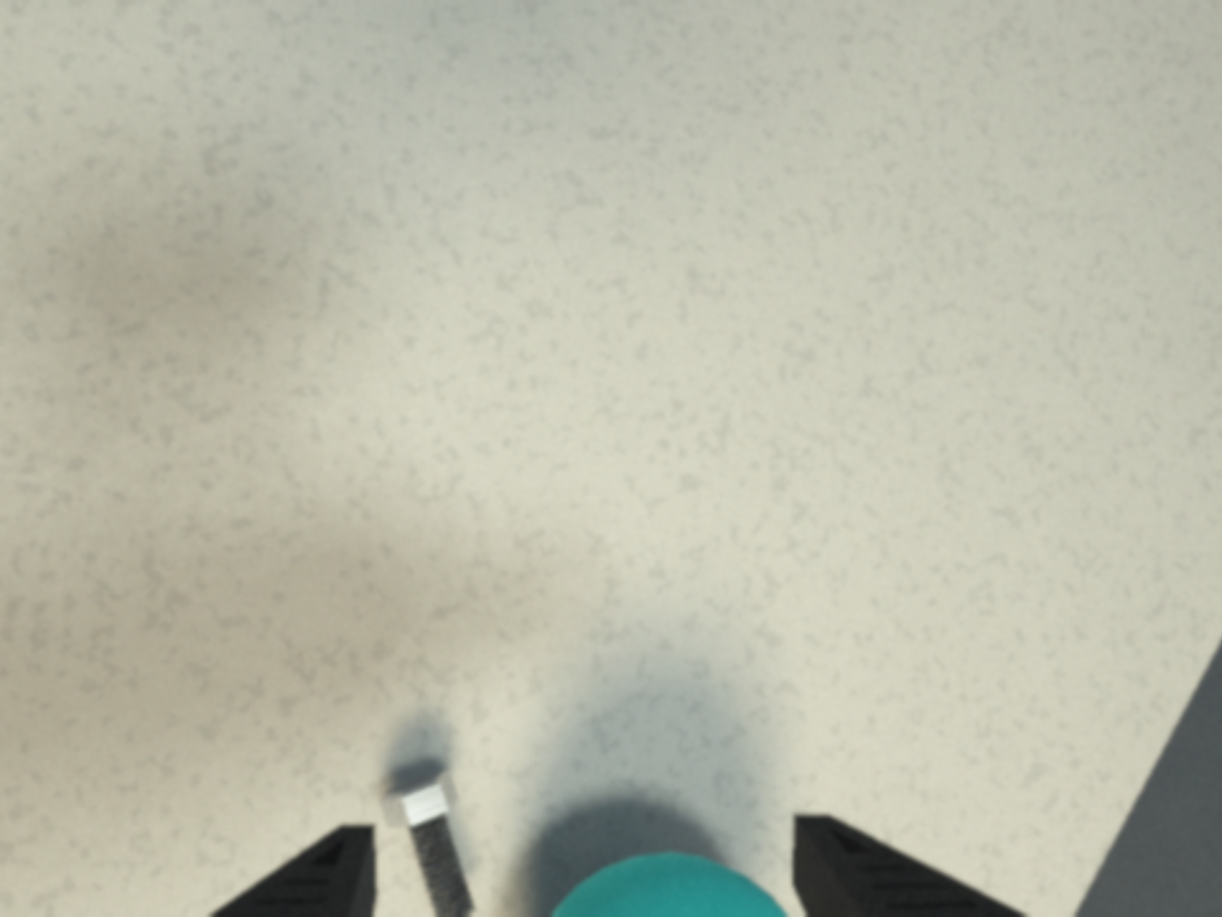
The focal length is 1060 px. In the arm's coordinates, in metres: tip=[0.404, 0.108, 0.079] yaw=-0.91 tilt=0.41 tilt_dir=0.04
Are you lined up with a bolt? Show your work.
Bolt: at (431, 839)
Spot straight below the gripper: (410, 764)
Error right in the image ≈ 0.003 m
Error up in the image ≈ -0.016 m
Image right, in the arm's axes = (cos(yaw), sin(yaw)) = (cos(-0.91), sin(-0.91)) = (0.614, -0.790)
Image up, in the arm's axes = (-sin(yaw), cos(yaw)) = (0.790, 0.614)
Move = error right × image right + error up × image up = 0.003 × (0.614, -0.790) + (-0.016) × (0.790, 0.614) = (-0.011, -0.012) m
New position = tip + move = (0.404, 0.108) + (-0.011, -0.012) = (0.393, 0.096) m
Length of the move = √((-0.011)² + (-0.012)²) = 0.016 m
Lined up (within 0.02 m)? 0.016 < 0.02, so yes
